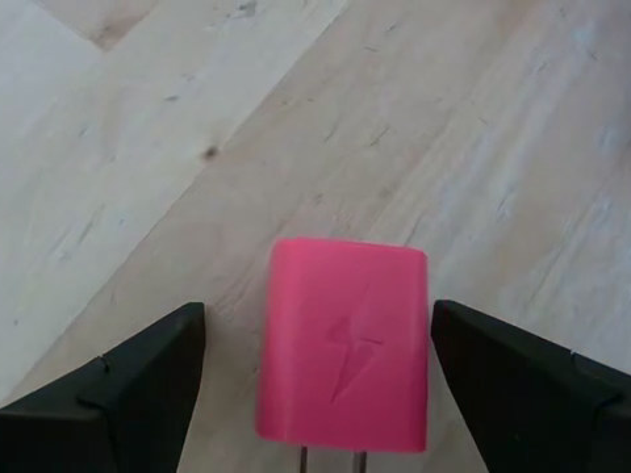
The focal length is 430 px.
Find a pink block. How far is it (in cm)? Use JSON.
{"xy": [345, 344], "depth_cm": 7.9}
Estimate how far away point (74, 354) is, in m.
0.105
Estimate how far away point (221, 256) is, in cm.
11.2
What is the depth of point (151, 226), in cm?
11.2
